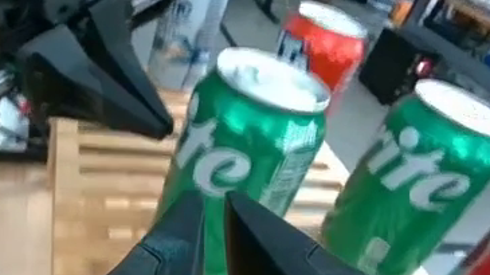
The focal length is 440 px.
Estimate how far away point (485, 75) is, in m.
2.80
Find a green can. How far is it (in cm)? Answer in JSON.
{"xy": [435, 156], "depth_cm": 22.3}
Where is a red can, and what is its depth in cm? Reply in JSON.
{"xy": [322, 36], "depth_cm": 30.6}
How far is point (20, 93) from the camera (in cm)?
23.3
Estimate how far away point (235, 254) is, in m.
0.09
